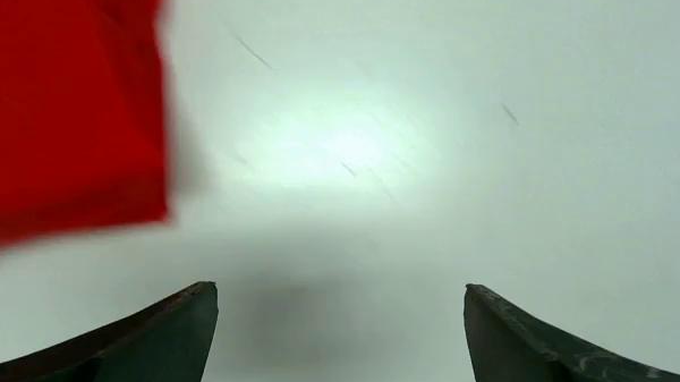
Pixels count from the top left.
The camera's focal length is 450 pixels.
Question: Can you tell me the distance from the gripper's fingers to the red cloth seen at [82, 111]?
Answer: About 20.5cm

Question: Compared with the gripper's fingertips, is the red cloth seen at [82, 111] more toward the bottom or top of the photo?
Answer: Top

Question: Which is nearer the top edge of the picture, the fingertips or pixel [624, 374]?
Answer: The fingertips

